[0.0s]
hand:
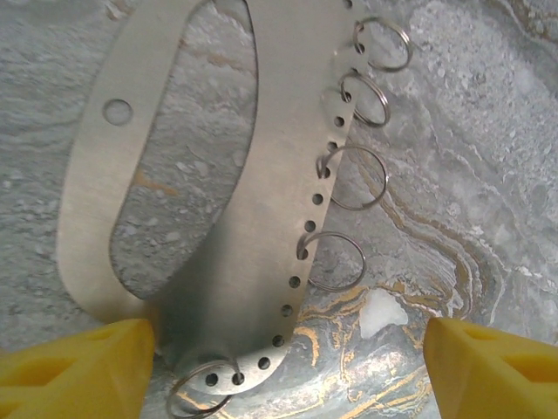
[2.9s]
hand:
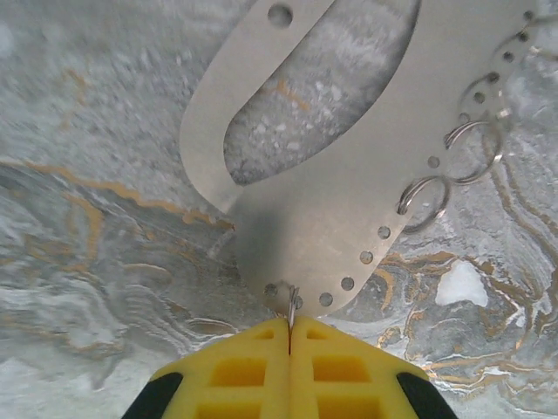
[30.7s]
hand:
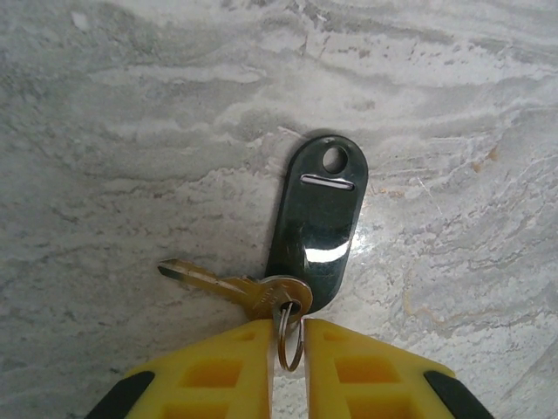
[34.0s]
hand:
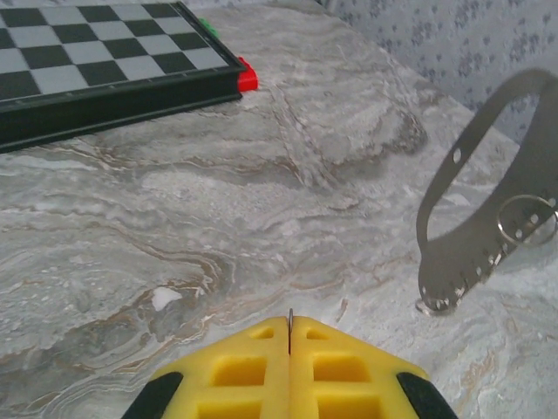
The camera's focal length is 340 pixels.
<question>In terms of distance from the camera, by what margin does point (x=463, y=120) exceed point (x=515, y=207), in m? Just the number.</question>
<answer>0.399</answer>
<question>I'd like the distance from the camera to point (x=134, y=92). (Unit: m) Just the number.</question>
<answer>0.351</answer>
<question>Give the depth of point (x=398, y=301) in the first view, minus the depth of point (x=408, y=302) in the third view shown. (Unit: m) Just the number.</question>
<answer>0.021</answer>
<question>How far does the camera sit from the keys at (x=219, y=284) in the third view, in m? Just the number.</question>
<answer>0.083</answer>
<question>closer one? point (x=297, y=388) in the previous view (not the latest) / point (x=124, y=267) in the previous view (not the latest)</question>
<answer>point (x=124, y=267) in the previous view (not the latest)</answer>
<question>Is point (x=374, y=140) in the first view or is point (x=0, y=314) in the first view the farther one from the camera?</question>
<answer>point (x=374, y=140) in the first view</answer>
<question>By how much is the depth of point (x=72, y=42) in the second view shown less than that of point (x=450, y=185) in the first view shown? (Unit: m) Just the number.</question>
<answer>0.034</answer>
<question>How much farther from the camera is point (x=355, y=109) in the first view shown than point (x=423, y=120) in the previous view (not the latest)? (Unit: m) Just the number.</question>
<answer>0.035</answer>
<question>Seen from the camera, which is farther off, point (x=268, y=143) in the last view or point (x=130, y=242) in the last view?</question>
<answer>point (x=268, y=143) in the last view</answer>
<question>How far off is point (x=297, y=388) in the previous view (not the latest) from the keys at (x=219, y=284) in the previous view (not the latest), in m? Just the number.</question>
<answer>0.047</answer>
